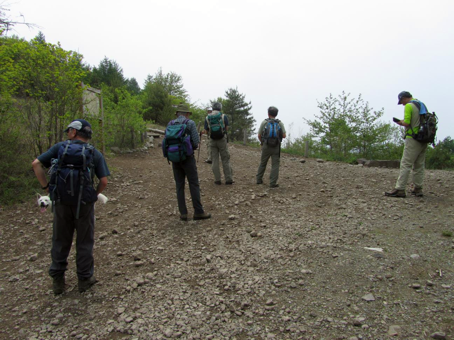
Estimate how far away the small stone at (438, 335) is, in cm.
240.6
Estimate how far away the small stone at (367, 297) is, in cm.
297.3
